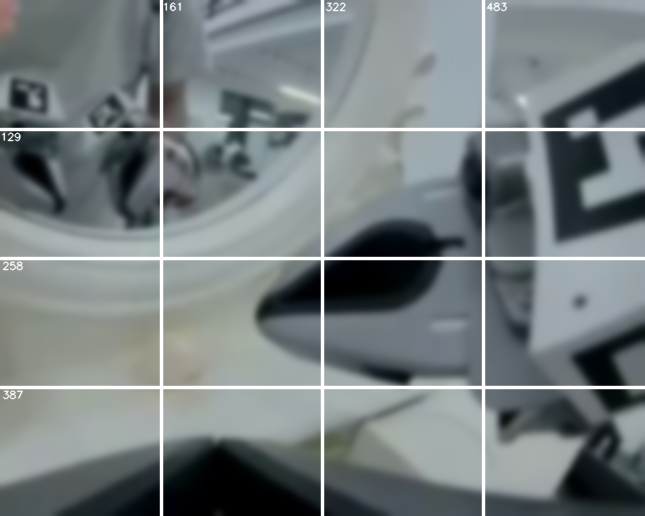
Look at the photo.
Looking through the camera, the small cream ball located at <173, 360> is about nine inches away.
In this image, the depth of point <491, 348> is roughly four inches.
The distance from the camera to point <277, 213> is eleven inches.
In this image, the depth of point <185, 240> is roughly ten inches.
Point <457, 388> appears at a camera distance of fifteen inches.
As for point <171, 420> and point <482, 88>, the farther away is point <482, 88>.
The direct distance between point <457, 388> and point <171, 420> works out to twelve inches.
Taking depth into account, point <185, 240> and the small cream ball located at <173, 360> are four inches apart.
